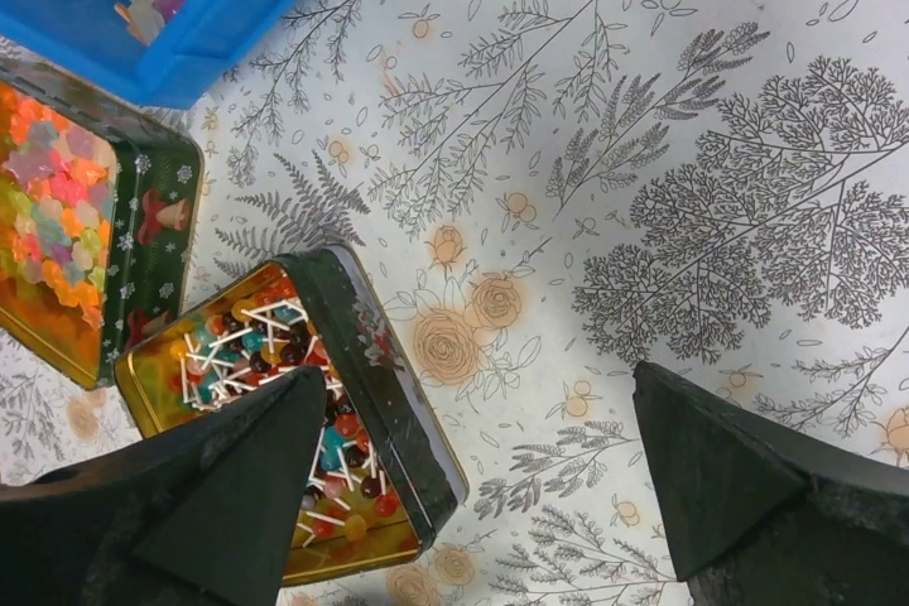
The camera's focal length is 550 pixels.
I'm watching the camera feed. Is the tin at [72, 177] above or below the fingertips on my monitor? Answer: In the picture, the tin at [72, 177] is above the fingertips.
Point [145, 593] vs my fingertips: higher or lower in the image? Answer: Point [145, 593] is lower in the image.
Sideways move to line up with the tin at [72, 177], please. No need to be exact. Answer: From here, 29 cm to the left.
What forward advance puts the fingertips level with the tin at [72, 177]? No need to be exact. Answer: Still 23 cm.
